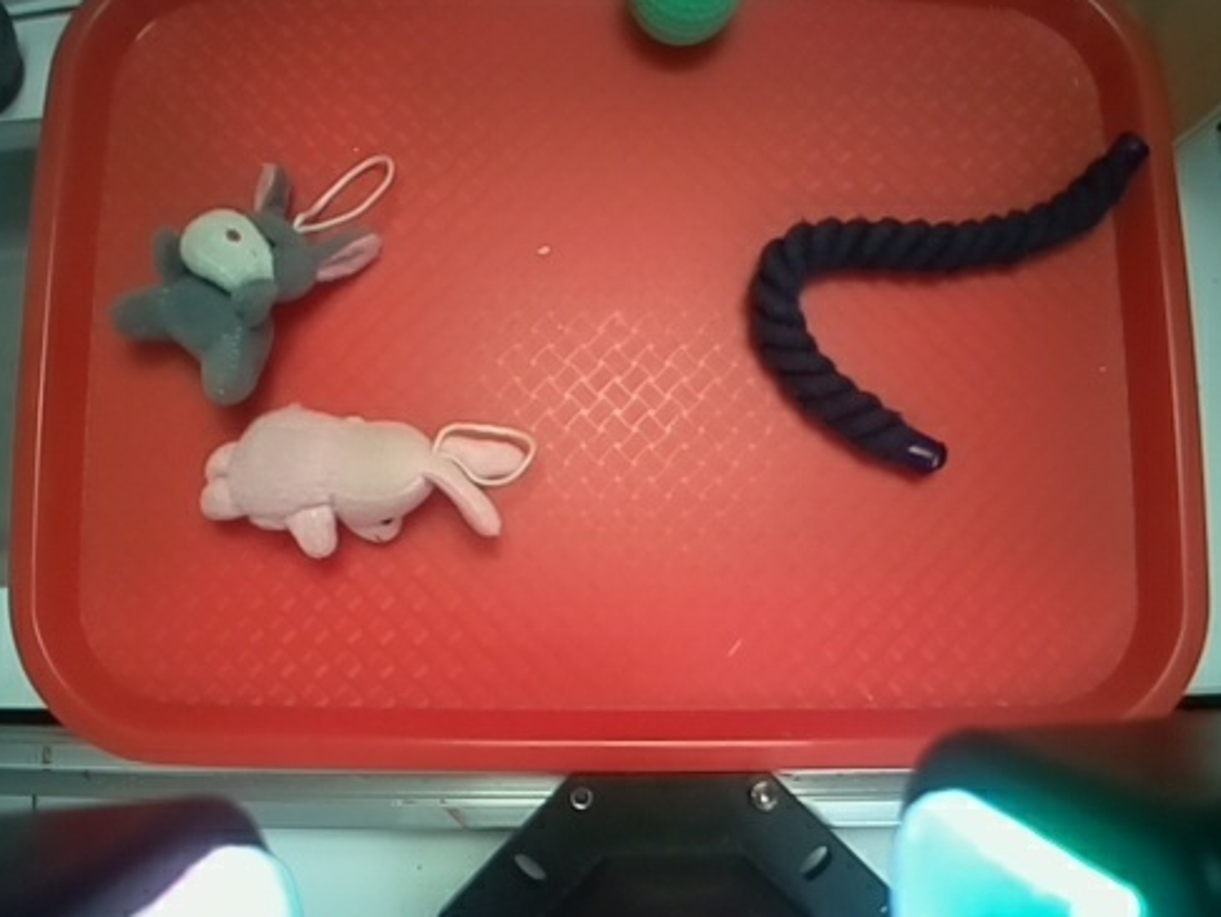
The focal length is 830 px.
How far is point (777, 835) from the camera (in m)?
0.267
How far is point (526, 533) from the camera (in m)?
0.285
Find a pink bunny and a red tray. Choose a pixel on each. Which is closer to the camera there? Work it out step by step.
Pink bunny: at (335, 476), depth ≈ 24.9 cm
Red tray: at (1149, 325), depth ≈ 29.0 cm
Comparison: 24.9 < 29.0
Answer: pink bunny
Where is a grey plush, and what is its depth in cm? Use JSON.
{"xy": [222, 285], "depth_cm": 25.0}
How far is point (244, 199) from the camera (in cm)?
28.6
